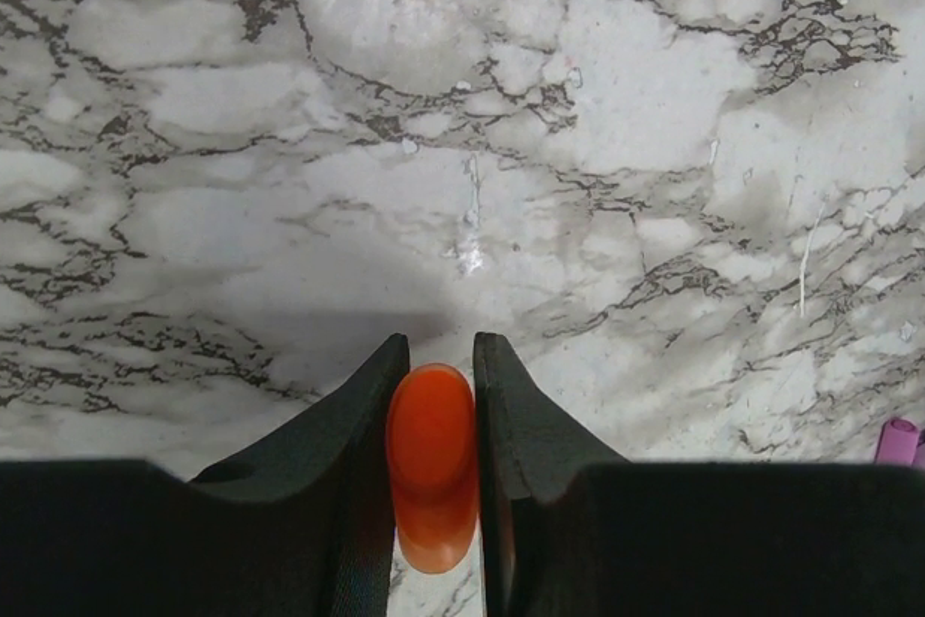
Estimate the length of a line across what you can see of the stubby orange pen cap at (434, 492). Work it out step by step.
Real span ~ 3.6 cm
Edges: (426, 365), (440, 572)
Span in the image = sqrt((440 - 426)**2 + (572 - 365)**2) = 207 px
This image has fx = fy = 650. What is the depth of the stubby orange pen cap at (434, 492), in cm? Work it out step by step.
Depth = focal length * real span / span in the image = 650 * 3.6 / 207 = 11.3 cm
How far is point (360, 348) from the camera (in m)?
0.150
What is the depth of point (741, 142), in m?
0.182
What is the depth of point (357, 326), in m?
0.147
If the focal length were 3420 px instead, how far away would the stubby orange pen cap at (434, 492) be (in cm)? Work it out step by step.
Depth = focal length * real span / span in the image = 3420 * 3.6 / 207 = 59.5 cm
